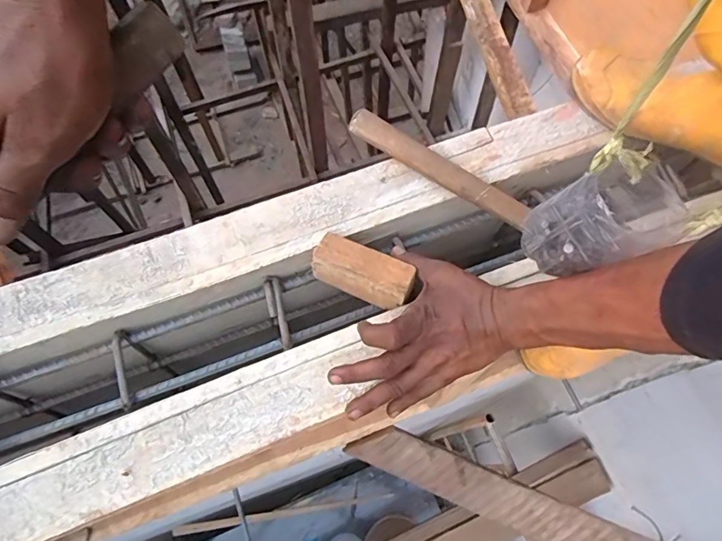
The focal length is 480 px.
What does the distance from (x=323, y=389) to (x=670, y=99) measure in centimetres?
46.2

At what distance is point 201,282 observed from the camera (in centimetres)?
48.4

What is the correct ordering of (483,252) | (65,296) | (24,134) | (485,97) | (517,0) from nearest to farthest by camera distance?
(24,134) → (65,296) → (483,252) → (517,0) → (485,97)

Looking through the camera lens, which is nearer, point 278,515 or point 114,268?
point 114,268

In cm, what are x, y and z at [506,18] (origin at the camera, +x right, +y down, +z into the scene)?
(45.0, -78.0, 147.7)

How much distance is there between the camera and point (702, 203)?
524mm

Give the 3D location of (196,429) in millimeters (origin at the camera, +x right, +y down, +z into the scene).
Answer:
(-150, 145, 435)

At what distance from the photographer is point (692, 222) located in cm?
30.8

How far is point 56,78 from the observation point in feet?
0.650

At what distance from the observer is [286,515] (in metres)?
2.638

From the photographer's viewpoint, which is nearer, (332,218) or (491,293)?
(491,293)

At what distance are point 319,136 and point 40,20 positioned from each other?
191.5cm

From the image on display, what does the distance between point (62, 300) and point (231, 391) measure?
196 millimetres

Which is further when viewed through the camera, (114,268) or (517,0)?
(517,0)

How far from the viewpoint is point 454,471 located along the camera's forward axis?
722 mm

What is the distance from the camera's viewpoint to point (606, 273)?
1.118 feet

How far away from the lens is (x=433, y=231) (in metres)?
0.548

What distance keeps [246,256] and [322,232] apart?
82mm

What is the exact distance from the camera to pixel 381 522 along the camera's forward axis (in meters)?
2.490

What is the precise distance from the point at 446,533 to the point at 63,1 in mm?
1792

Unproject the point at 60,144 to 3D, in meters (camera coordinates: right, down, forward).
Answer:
(-0.134, -0.056, 0.213)

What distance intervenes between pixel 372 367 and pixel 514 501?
453 millimetres

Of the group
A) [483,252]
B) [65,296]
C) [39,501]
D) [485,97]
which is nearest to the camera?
[39,501]
